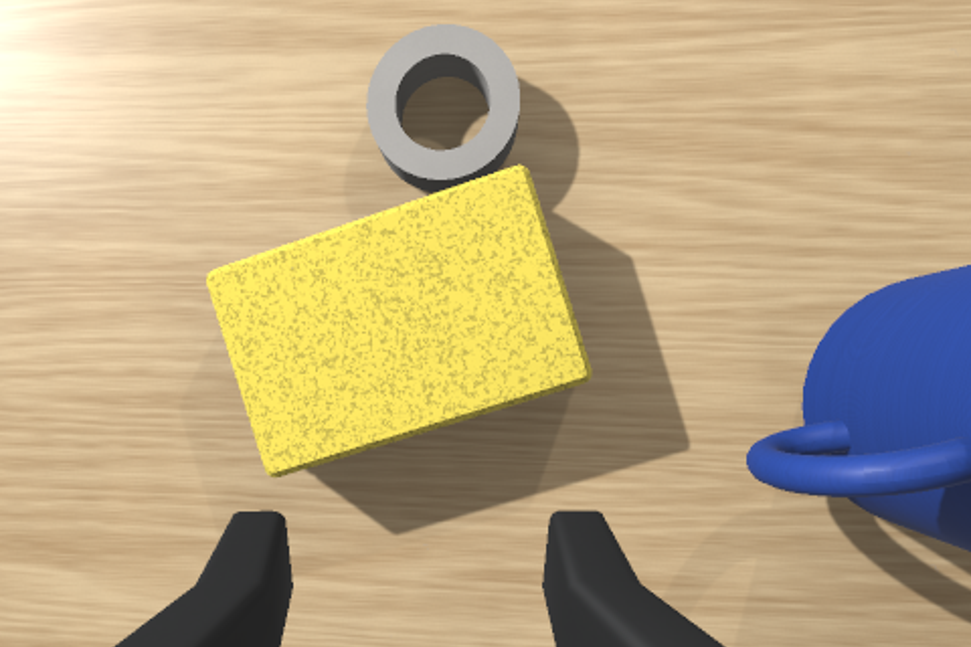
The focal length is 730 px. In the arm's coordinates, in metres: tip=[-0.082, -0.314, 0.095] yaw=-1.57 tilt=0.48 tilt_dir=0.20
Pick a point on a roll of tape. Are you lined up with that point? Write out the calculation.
Roll of tape: at (429, 65)
Spot straight below the gripper: (457, 455)
Offset right in the image: about -0.008 m
Offset up in the image: about 0.135 m
Image right, in the arm's axes = (cos(yaw), sin(yaw)) = (cos(-1.57), sin(-1.57)) = (0.001, -1.000)
Image up, in the arm's axes = (-sin(yaw), cos(yaw)) = (1.000, 0.001)
Move = offset right * image right + offset up * image up = -0.008 * (0.001, -1.000) + 0.135 * (1.000, 0.001) = (0.135, 0.008) m
Goal = tip + move = (-0.082, -0.314) + (0.135, 0.008) = (0.053, -0.306) m
Distance to move = sqrt(0.135^2 + 0.008^2) = 0.135 m
Lined up (within 0.02 m)? 0.135 >= 0.02, so no
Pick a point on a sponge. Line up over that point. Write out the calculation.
Sponge: at (399, 324)
Spot straight below the gripper: (457, 455)
Offset right in the image: about -0.016 m
Offset up in the image: about 0.045 m
Image right, in the arm's axes = (cos(yaw), sin(yaw)) = (cos(-1.57), sin(-1.57)) = (0.001, -1.000)
Image up, in the arm's axes = (-sin(yaw), cos(yaw)) = (1.000, 0.001)
Move = offset right * image right + offset up * image up = -0.016 * (0.001, -1.000) + 0.045 * (1.000, 0.001) = (0.045, 0.016) m
Goal = tip + move = (-0.082, -0.314) + (0.045, 0.016) = (-0.037, -0.298) m
Distance to move = sqrt(0.045^2 + 0.016^2) = 0.048 m
Lined up before the move (within 0.02 m)? 0.048 >= 0.02, so no
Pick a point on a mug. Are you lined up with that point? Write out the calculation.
Mug: at (937, 387)
Spot straight below the gripper: (457, 455)
Offset right in the image: about 0.121 m
Offset up in the image: about 0.025 m
Image right, in the arm's axes = (cos(yaw), sin(yaw)) = (cos(-1.57), sin(-1.57)) = (0.001, -1.000)
Image up, in the arm's axes = (-sin(yaw), cos(yaw)) = (1.000, 0.001)
Move = offset right * image right + offset up * image up = 0.121 * (0.001, -1.000) + 0.025 * (1.000, 0.001) = (0.025, -0.121) m
Goal = tip + move = (-0.082, -0.314) + (0.025, -0.121) = (-0.057, -0.435) m
Distance to move = sqrt(0.025^2 + (-0.121)^2) = 0.124 m
Lined up (within 0.02 m)? 0.124 >= 0.02, so no
